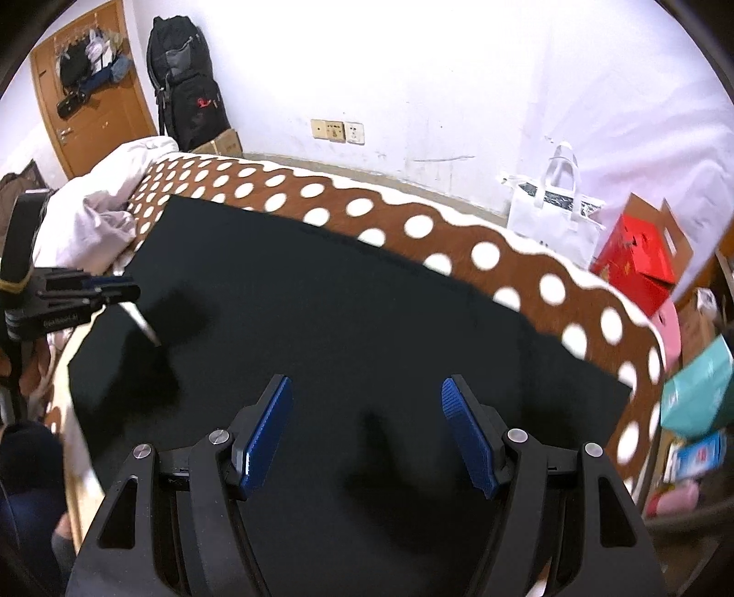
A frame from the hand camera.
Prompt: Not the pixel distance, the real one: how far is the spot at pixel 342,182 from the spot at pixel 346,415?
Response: 24.8 cm.

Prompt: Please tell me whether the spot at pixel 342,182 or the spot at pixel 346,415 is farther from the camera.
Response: The spot at pixel 342,182.

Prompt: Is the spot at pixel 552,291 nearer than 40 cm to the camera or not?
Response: Yes.

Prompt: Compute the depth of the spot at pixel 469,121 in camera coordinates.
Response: 65.5 cm.

